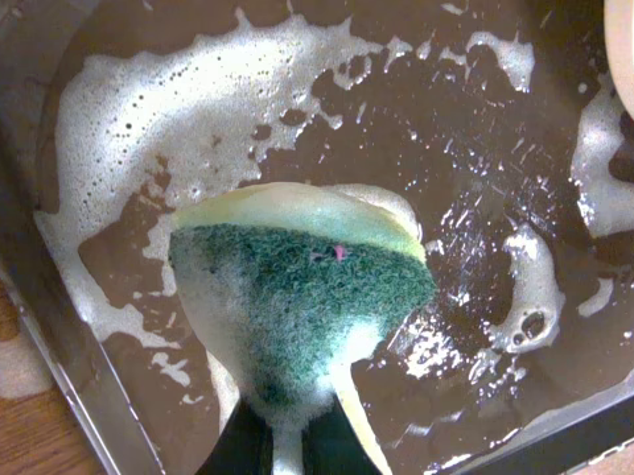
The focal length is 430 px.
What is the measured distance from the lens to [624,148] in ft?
0.693

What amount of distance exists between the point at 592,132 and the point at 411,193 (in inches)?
3.68

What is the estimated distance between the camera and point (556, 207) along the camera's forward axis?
20.9cm

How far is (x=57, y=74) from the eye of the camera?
0.430ft

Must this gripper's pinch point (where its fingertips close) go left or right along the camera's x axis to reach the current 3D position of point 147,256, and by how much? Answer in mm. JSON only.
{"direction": "left", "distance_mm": 57}

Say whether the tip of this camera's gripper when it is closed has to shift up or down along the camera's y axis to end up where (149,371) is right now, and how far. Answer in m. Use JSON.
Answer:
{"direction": "down", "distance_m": 0.020}

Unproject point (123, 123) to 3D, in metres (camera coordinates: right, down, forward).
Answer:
(-0.065, -0.039, 0.141)

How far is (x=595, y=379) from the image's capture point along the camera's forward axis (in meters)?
0.255

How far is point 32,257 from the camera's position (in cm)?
13.9

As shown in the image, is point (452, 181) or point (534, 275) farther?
point (534, 275)

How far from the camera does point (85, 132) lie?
5.43 inches

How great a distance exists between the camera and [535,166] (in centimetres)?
19.8

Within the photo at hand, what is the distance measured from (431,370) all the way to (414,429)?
3.5 centimetres

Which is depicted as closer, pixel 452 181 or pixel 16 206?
pixel 16 206

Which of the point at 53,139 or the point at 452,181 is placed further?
the point at 452,181

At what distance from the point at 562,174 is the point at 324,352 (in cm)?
17.7

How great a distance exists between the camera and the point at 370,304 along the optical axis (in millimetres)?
78

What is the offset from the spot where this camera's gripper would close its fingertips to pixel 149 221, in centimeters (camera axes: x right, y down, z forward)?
(-5.4, -4.0, 5.8)

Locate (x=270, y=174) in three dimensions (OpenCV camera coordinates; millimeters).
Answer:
(-18, -24, 162)

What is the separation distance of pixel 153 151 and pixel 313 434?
0.116m

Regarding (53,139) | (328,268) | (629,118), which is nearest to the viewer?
(328,268)

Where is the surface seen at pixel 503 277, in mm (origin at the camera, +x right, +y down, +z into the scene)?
(90, 19, 211)

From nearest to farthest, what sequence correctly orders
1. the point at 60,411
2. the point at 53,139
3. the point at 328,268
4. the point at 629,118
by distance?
the point at 328,268
the point at 53,139
the point at 60,411
the point at 629,118

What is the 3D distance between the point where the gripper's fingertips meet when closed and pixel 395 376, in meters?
0.127

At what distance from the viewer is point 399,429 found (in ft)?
0.724

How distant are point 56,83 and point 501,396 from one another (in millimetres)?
250

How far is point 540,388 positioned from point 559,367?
1.5cm
